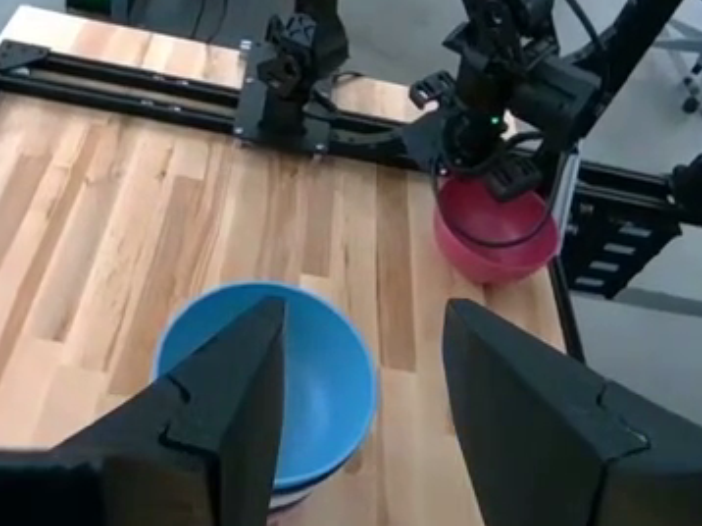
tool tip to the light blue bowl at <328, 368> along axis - 30.4 cm
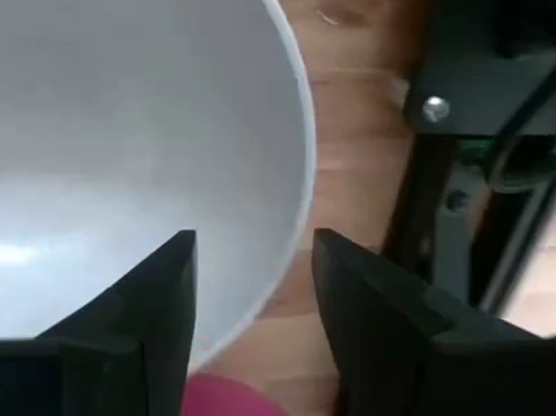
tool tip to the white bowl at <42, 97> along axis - 6.2 cm
